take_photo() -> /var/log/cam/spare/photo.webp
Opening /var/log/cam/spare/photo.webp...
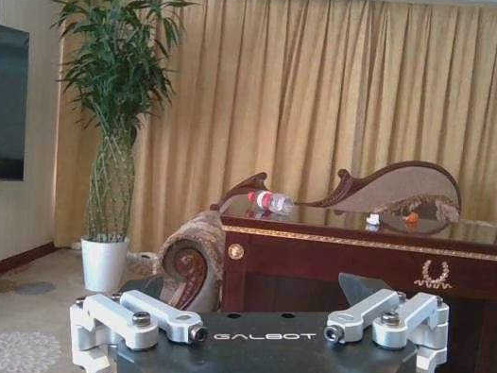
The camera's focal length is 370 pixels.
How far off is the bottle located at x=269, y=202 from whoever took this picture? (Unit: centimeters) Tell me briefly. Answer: Around 115 cm.
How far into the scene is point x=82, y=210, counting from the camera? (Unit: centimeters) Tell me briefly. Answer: Approximately 323 cm.
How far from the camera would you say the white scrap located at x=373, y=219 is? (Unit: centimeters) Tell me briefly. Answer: The white scrap located at x=373, y=219 sits about 112 cm away.
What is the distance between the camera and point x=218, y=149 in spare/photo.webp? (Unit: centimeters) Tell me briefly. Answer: About 315 cm from the camera.
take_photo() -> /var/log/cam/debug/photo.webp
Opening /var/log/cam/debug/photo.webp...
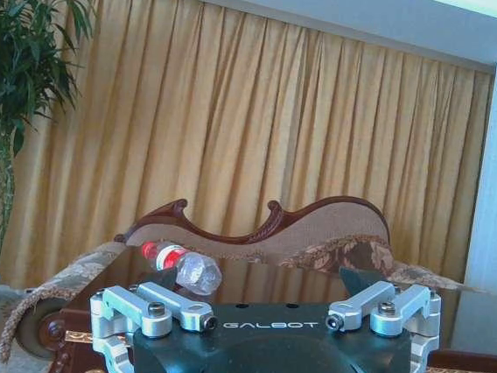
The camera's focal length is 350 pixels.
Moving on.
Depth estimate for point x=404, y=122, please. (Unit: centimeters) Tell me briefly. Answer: The camera is 289 cm from point x=404, y=122.
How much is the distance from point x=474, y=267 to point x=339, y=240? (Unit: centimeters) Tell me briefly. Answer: Just about 124 cm.
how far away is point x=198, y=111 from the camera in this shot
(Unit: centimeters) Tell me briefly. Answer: Looks like 256 cm.
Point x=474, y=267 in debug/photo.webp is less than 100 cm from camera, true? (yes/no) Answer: No
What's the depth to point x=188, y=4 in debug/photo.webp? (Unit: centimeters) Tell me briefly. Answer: Somewhere near 256 cm.
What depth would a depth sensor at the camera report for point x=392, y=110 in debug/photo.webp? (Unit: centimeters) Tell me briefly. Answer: It's roughly 287 cm from the lens.
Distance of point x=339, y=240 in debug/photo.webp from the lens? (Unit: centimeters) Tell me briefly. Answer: Looks like 194 cm.
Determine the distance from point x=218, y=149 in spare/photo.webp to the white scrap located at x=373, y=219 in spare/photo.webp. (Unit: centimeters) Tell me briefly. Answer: Roughly 216 cm.
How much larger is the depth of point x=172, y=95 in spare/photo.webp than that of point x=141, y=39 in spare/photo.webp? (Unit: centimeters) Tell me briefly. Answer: Something like 60 cm.
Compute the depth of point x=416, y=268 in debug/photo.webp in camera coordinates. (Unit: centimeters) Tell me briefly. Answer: I'd estimate 194 cm.
